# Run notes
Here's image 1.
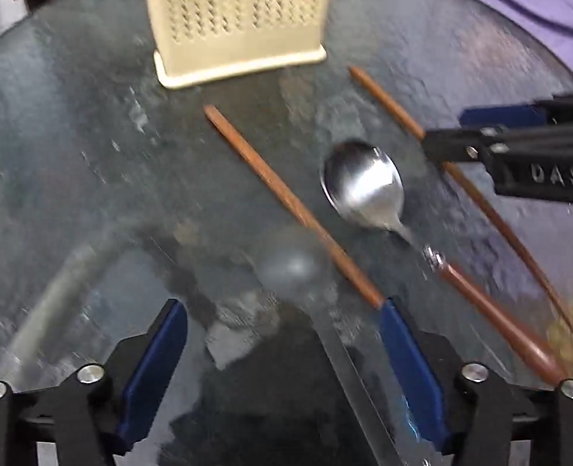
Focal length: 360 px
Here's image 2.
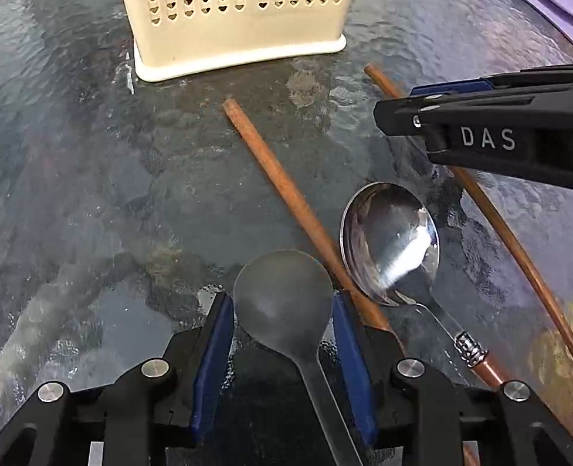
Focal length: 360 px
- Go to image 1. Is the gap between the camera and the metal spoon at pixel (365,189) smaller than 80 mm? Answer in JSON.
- {"value": false}
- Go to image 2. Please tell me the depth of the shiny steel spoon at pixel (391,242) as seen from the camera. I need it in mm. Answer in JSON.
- {"value_mm": 131}
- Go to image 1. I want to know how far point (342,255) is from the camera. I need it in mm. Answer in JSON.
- {"value_mm": 169}
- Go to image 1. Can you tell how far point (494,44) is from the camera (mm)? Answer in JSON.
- {"value_mm": 333}
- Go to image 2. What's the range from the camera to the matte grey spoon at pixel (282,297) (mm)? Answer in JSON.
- {"value_mm": 134}
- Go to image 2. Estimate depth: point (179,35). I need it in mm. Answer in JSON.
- {"value_mm": 164}
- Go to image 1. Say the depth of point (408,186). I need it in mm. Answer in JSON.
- {"value_mm": 200}
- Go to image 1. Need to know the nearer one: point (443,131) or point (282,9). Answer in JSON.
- {"value": "point (443,131)"}
